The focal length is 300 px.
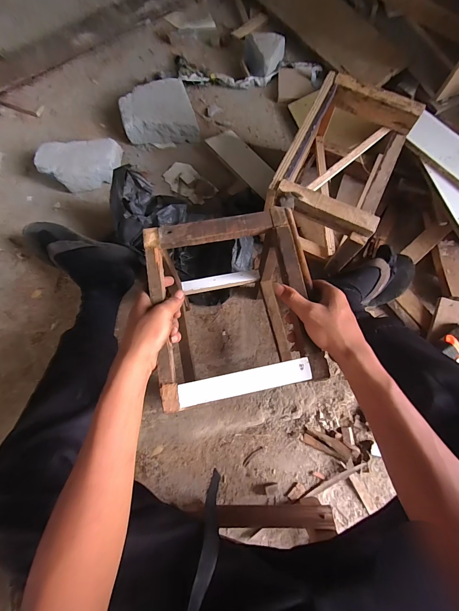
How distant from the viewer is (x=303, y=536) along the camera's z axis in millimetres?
640

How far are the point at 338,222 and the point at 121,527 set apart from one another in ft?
1.886

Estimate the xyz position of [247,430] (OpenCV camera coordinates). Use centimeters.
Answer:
(4.3, 29.7, 69.9)

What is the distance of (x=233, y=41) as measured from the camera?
985mm

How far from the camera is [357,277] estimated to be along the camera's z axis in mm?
653

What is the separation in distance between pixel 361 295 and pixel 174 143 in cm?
69.1

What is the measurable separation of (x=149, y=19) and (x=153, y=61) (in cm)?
15.7

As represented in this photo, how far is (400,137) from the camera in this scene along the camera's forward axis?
0.654 meters

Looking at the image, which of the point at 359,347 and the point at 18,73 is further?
the point at 18,73

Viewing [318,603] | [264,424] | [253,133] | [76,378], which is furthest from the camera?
[253,133]

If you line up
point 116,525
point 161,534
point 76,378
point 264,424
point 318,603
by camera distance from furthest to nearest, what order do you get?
1. point 264,424
2. point 76,378
3. point 161,534
4. point 318,603
5. point 116,525

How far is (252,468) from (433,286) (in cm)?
62.8

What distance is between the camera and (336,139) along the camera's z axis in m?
0.849

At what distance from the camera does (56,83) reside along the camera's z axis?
37.35 inches

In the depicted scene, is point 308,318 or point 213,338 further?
point 213,338

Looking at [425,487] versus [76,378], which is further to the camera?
[76,378]

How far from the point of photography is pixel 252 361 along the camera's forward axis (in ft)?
2.332

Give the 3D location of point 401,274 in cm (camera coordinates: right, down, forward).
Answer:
(40.1, -7.3, 69.0)

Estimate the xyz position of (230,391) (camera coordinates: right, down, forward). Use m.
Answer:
(0.001, 0.109, 0.375)

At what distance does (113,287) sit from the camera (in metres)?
0.673

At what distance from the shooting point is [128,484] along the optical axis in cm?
32.3

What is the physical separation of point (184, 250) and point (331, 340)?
19.06 inches

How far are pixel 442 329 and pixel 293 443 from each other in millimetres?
434
